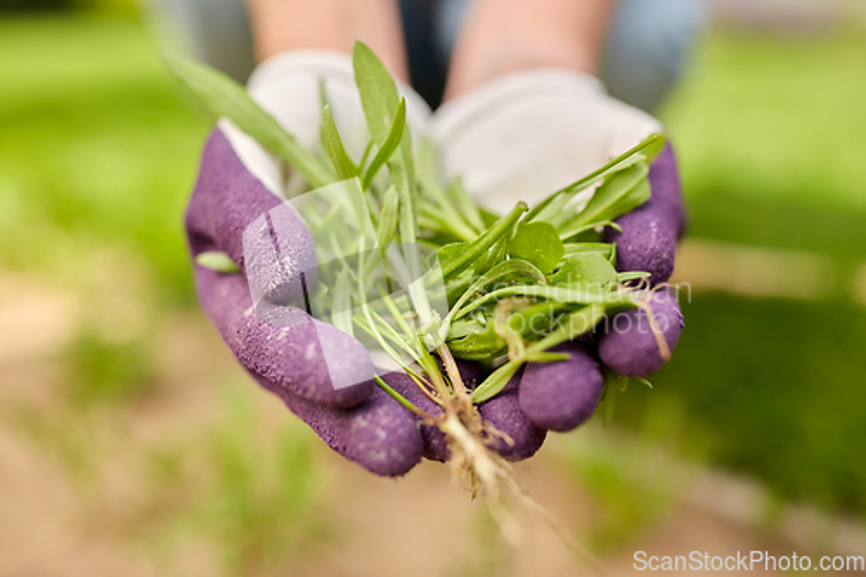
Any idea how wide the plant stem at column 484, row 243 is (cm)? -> 0.4 cm
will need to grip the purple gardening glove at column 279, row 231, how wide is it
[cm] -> 8.6 cm
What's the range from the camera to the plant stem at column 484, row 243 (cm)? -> 25.9 cm
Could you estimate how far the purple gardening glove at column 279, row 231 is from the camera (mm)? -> 267 mm
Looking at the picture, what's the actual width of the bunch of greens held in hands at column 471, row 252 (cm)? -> 15.3 cm
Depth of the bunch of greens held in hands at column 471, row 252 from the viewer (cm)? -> 26.1 cm
